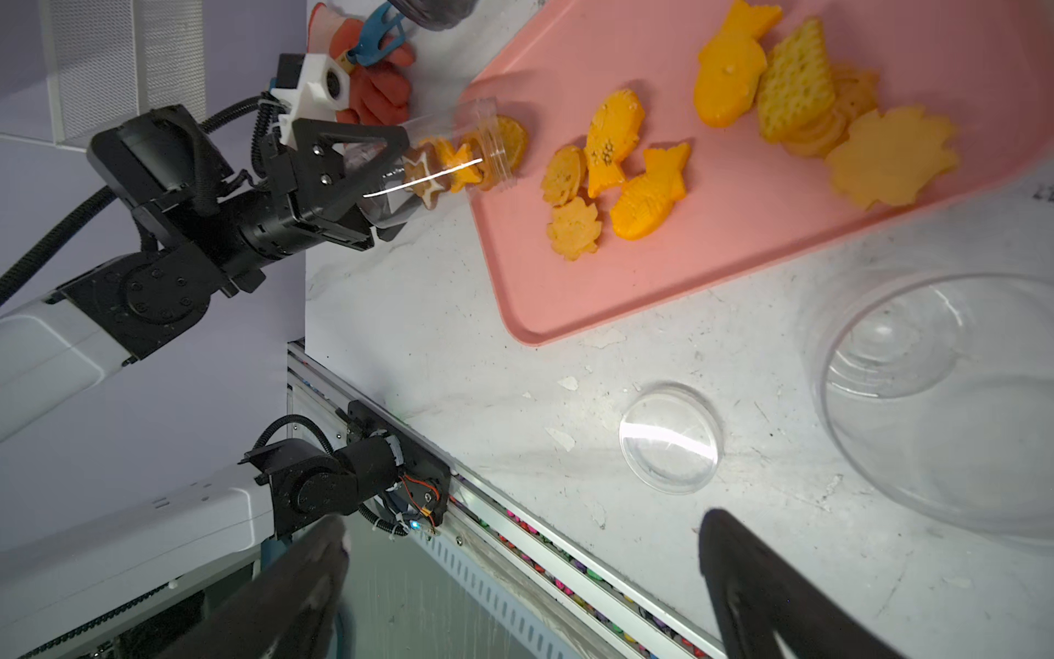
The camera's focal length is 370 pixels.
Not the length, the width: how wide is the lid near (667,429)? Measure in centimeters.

7.2 cm

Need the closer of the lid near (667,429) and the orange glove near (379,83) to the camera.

the lid

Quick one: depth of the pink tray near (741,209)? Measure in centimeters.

21.9 cm

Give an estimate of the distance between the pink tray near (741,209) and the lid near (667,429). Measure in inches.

5.6 in

